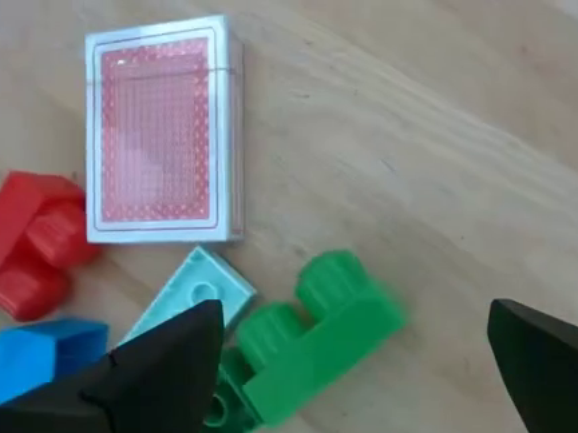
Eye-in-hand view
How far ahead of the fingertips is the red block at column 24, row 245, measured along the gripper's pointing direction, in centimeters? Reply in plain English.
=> Along the tool axis, the red block at column 24, row 245 sits beyond the tool tip by 7.7 cm.
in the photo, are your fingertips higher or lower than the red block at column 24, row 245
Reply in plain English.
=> The fingertips are lower in the photo.
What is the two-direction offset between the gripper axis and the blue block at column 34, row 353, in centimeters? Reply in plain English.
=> The gripper is lined up with the blue block at column 34, row 353 once it moves 12.6 cm to the left and 4.9 cm down.
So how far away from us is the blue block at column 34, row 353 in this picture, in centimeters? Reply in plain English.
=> The photo places the blue block at column 34, row 353 at a depth of 17.7 cm.
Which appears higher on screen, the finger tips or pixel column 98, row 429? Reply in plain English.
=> In the picture, the finger tips appear higher than pixel column 98, row 429.
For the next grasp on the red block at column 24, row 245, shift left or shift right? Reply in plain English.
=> To line up with the red block at column 24, row 245, the gripper must shift left.
